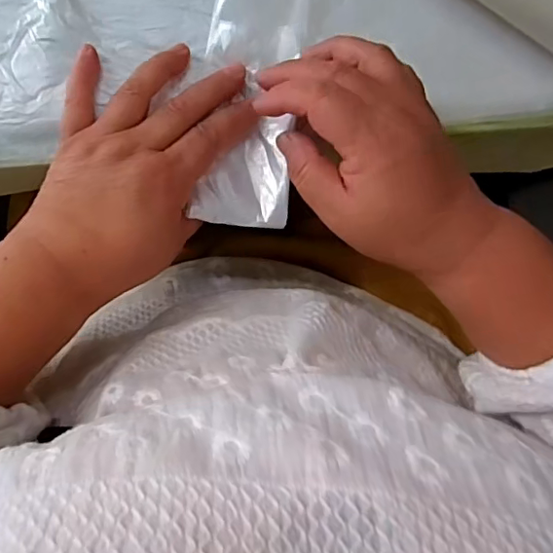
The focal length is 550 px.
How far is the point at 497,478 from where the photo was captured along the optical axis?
22.2 cm

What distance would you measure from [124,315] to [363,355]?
0.556 ft

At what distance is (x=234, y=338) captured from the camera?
341mm

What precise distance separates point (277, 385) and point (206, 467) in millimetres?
56

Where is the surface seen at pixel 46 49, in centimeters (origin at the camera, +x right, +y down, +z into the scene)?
(-14.8, -14.6, 32.2)

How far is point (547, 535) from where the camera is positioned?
0.208 metres

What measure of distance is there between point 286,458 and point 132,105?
0.698 ft

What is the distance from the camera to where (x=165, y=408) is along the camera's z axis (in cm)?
23.9

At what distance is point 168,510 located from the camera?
191mm

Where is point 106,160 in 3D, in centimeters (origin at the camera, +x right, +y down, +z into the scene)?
(-9.9, -6.8, 30.0)

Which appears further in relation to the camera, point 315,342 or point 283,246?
point 283,246

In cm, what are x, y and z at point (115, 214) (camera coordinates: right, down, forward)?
(-9.1, -3.6, 29.3)

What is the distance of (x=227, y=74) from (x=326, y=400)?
208 millimetres

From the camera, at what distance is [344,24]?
0.363 metres

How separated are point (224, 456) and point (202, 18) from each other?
27.2 cm

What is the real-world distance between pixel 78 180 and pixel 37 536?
0.187m

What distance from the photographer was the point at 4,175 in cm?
37.4

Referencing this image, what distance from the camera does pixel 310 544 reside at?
0.633ft

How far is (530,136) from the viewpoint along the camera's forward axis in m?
0.432
